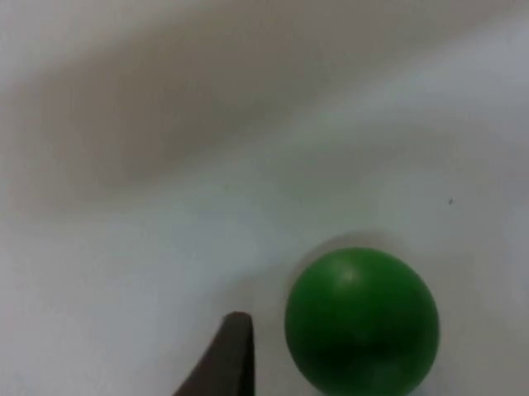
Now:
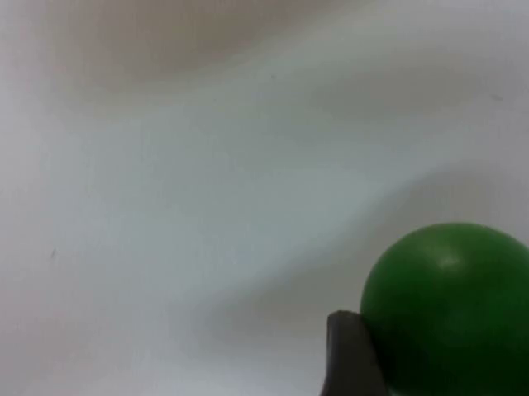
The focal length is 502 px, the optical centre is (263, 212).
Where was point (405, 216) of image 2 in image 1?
hidden
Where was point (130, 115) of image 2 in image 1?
[55, 250]
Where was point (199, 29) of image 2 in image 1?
[142, 145]
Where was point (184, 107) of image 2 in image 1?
[124, 237]
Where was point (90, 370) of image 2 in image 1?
out of view
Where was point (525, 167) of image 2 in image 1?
[524, 294]
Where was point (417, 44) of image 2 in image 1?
[391, 157]
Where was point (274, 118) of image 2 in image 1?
[234, 246]
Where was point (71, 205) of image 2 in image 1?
out of view
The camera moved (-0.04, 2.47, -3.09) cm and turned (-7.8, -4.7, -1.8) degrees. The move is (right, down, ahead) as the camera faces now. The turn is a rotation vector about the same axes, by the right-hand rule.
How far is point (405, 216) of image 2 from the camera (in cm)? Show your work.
Match in image 1: hidden, so can't triangulate
Depth by eye ≈ 19.0 cm
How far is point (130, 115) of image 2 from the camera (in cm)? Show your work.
Match in image 1: (55, 250)
Lens distortion: small
Without the rotation = (55, 250) rotated by (7.8, 4.7, 1.8) degrees = (102, 176)
Shift in y = 176 - 115 = 61 px
Pixels from centre = 176 - 212 = -36 px
Depth = (focal length × move down - pixels from centre × move ahead) / shift = (502 × 2.47 - (-36) × (-3.09)) / 61 = (1239.94 - 111.24) / 61 = 1128.7 / 61 = 18.5 cm
